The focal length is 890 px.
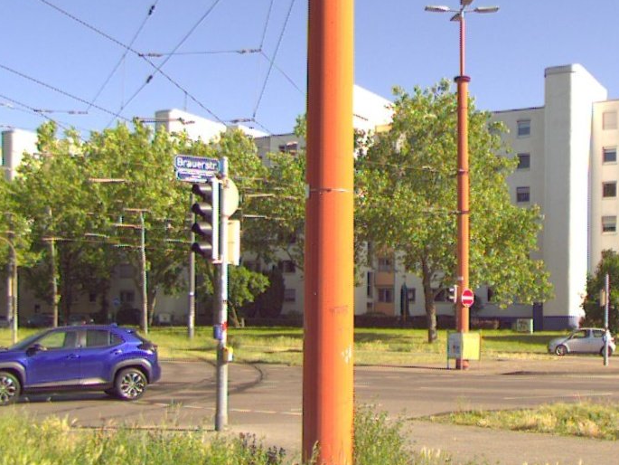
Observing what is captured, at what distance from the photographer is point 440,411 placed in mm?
13815

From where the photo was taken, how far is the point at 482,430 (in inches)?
463

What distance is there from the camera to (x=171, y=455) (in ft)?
25.2

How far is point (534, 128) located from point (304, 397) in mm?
71594

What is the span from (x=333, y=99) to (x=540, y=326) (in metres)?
59.3

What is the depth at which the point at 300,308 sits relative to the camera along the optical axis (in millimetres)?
7710

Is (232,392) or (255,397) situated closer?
(255,397)

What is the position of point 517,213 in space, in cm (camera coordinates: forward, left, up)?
(5513, -1308, 116)

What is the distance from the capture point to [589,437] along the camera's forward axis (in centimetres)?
1103

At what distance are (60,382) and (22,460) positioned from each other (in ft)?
36.8

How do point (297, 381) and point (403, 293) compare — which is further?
point (403, 293)

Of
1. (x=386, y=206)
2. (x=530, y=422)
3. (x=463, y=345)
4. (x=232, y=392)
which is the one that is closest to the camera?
(x=530, y=422)

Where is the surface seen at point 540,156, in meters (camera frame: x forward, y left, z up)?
(71.20, -18.69, 5.82)

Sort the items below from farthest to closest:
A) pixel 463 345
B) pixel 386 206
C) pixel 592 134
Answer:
1. pixel 592 134
2. pixel 386 206
3. pixel 463 345

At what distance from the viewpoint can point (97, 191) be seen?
6137 cm

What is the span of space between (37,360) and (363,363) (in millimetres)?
13976

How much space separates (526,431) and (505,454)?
7.92 ft

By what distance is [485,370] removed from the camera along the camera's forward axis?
26.7m

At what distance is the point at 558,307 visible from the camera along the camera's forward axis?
227ft

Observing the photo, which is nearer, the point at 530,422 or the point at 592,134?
the point at 530,422

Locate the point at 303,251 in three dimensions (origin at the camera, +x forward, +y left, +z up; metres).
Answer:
(7.65, 0.04, -0.15)

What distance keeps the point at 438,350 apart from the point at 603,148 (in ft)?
149

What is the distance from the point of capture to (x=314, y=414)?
7.49 m
